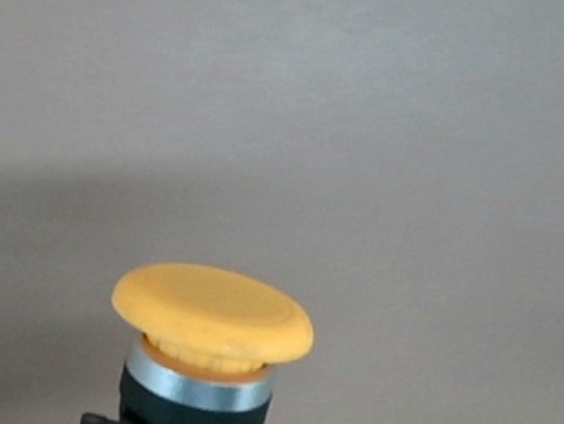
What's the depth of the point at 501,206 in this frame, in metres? 0.361
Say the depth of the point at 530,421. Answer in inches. 14.9
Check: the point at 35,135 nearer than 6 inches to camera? nope
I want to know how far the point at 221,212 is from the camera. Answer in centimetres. 34.4
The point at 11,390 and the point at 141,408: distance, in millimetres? 246
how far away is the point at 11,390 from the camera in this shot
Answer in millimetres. 342
